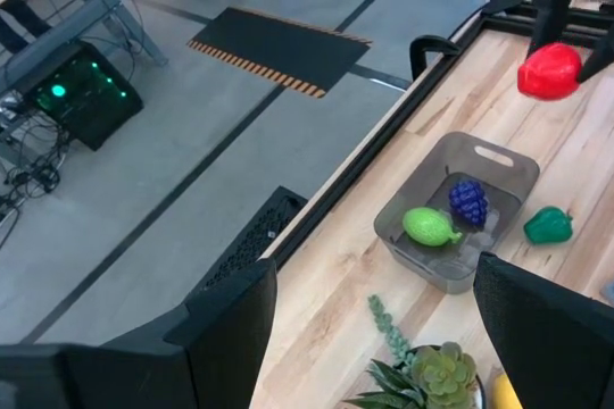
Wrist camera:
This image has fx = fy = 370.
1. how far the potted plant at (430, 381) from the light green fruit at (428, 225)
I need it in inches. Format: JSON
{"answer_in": 7.8}
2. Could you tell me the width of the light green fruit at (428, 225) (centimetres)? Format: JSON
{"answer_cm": 4.9}
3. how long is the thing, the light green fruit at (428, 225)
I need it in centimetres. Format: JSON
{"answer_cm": 8.1}
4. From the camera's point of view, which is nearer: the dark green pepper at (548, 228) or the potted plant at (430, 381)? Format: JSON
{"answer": "potted plant"}
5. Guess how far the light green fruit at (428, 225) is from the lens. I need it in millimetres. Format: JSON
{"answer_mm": 494}
